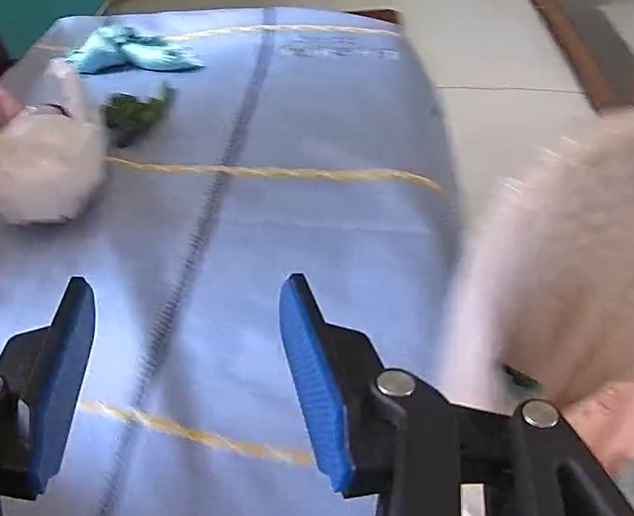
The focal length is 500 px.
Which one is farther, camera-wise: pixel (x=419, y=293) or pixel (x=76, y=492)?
pixel (x=419, y=293)
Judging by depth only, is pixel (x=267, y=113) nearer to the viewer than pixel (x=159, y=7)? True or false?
True.
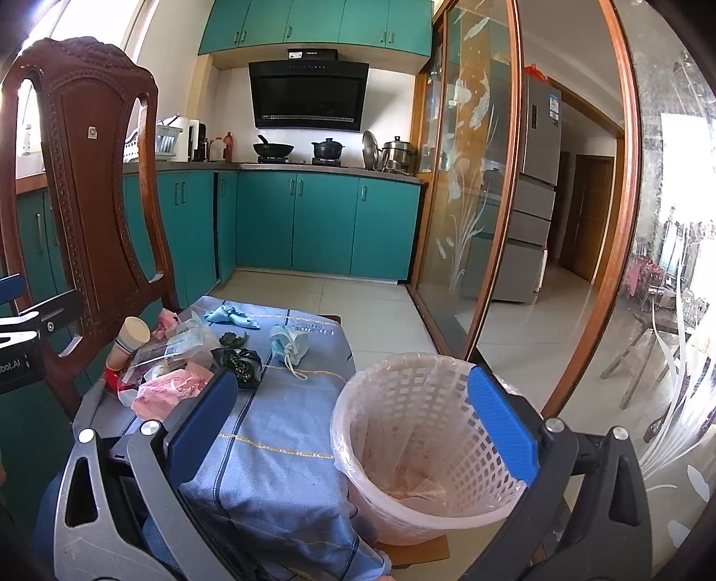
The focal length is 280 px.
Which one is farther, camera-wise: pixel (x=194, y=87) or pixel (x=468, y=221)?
pixel (x=194, y=87)
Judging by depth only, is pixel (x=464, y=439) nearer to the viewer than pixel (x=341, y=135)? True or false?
True.
